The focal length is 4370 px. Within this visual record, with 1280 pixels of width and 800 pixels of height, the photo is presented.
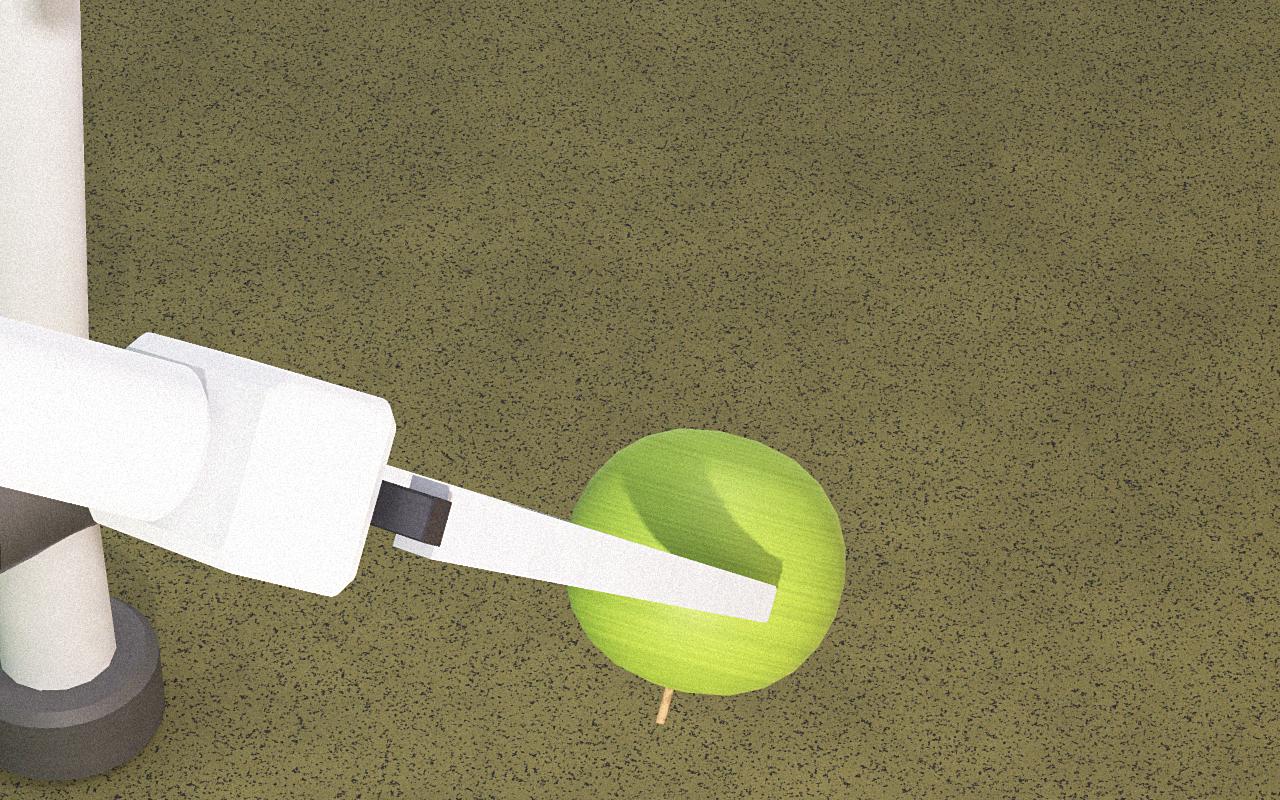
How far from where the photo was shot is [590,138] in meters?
1.89

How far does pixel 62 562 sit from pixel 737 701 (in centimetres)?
25.9

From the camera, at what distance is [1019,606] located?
1.67m

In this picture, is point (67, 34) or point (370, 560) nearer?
point (67, 34)

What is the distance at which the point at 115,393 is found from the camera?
3.500 feet

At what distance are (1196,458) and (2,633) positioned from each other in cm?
47.7

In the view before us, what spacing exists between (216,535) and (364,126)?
845 millimetres

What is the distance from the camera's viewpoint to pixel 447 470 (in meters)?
1.73

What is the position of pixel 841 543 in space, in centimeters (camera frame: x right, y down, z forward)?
(5.5, 3.9, 118.9)

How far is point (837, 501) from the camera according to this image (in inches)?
67.40

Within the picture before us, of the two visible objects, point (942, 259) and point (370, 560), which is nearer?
point (370, 560)

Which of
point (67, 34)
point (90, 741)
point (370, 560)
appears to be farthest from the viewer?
point (370, 560)

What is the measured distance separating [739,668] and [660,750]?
441mm

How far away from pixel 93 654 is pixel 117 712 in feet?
0.07

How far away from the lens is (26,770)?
1.60 meters

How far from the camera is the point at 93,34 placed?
1.96 m

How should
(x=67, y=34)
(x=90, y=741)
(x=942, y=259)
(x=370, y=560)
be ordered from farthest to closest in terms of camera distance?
(x=942, y=259), (x=370, y=560), (x=90, y=741), (x=67, y=34)

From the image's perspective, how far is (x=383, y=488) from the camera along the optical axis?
109.0cm

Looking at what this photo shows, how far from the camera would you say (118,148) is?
6.217 ft

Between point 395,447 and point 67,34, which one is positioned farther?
point 395,447

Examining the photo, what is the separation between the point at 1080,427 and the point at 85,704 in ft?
1.38

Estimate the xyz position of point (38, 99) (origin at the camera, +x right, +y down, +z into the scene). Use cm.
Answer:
(-19.1, -9.6, 139.1)

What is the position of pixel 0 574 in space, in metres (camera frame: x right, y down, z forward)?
(-0.228, 0.062, 1.559)
